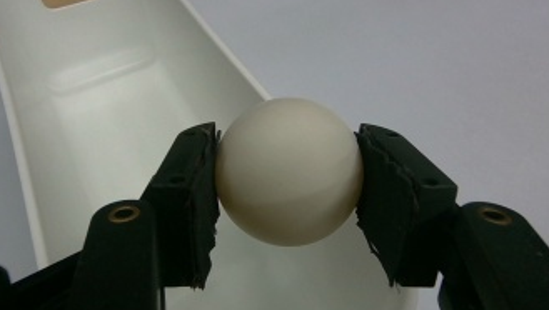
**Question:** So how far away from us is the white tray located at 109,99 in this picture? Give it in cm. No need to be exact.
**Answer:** About 27 cm.

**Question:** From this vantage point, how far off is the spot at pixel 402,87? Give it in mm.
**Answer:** About 292 mm.

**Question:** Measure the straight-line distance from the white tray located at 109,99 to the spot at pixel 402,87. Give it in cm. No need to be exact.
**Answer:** About 23 cm.

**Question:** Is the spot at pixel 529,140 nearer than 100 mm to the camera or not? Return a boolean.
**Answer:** False

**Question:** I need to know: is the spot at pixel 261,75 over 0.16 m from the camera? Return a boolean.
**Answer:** True

